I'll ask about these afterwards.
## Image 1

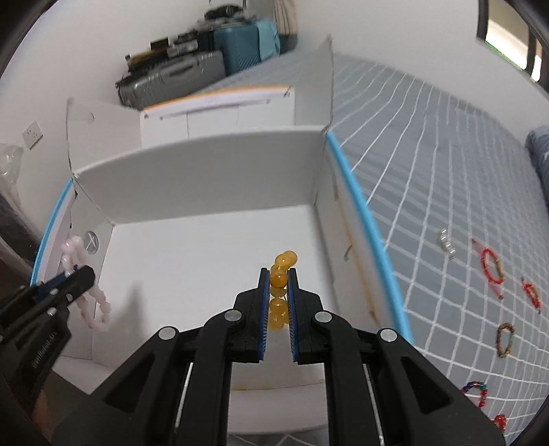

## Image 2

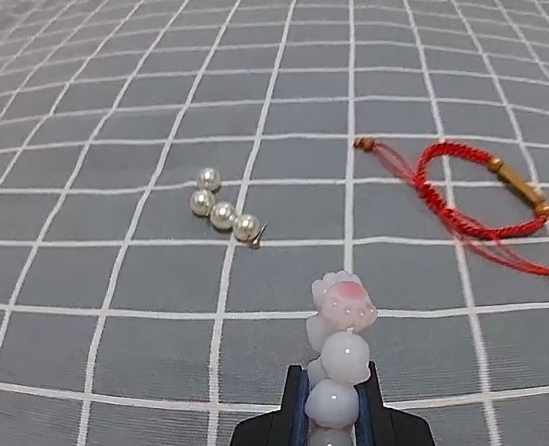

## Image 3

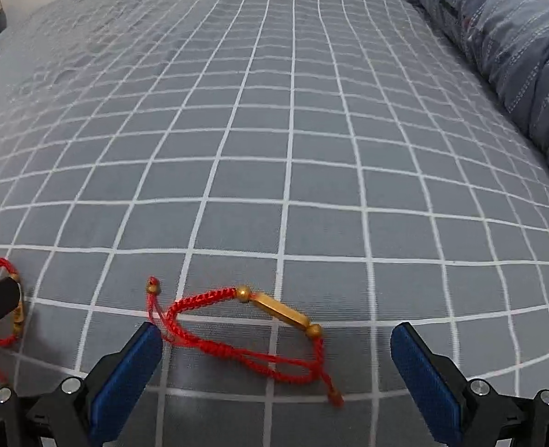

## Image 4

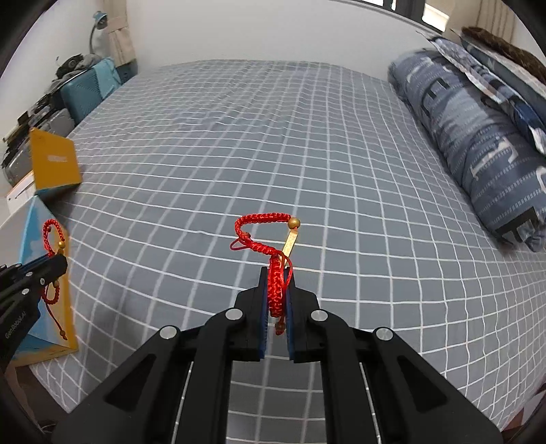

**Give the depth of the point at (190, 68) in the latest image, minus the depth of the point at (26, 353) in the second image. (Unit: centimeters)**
56.7 centimeters.

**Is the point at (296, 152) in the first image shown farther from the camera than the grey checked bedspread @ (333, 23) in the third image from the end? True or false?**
False.

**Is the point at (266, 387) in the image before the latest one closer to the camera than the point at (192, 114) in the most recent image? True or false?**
True.

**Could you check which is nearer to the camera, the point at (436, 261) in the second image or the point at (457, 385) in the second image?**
The point at (457, 385) in the second image.

